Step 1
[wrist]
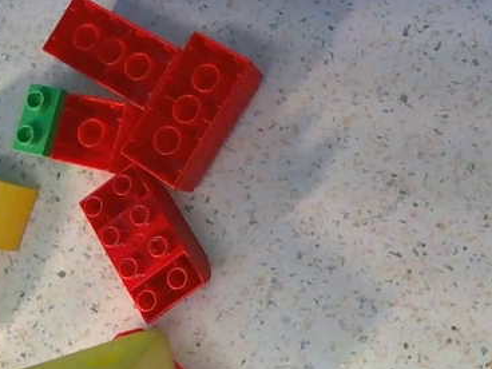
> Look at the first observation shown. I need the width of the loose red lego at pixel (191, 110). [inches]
roughly 1.5 inches
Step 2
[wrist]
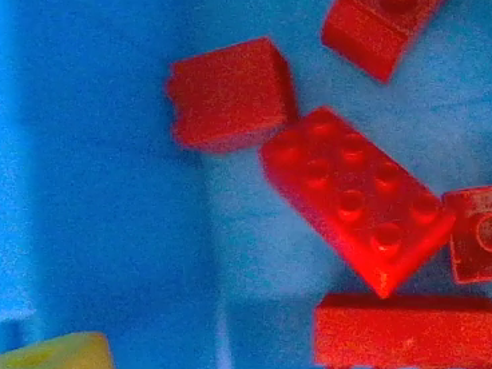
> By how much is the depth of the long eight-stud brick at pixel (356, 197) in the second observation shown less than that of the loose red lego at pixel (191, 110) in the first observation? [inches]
2.2 inches
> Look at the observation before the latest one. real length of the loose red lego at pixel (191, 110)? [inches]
roughly 2.5 inches
